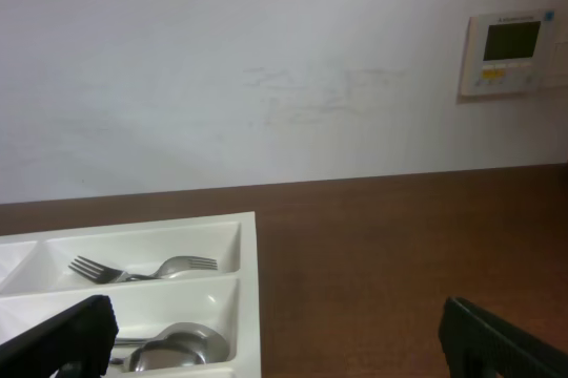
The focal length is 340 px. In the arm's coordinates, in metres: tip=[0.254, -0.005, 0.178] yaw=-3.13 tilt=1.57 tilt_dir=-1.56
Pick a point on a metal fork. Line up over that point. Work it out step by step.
Metal fork: at (95, 272)
Going straight down, the gripper lands: below the picture
Offset right in the picture ≈ -0.226 m
Offset up in the picture ≈ 0.253 m
Picture right, in the arm's axes = (cos(yaw), sin(yaw)) = (cos(-3.13), sin(-3.13)) = (-1.000, -0.012)
Picture up, in the arm's axes = (-sin(yaw), cos(yaw)) = (0.012, -1.000)
Move = offset right × picture right + offset up × picture up = -0.226 × (-1.000, -0.012) + 0.253 × (0.012, -1.000) = (0.229, -0.250) m
Goal = tip + move = (0.254, -0.005) + (0.229, -0.250) = (0.483, -0.255) m
Length of the move = √(0.229² + (-0.250)²) = 0.339 m
Lined up before the move (within 0.02 m)? 0.339 ≥ 0.02, so no
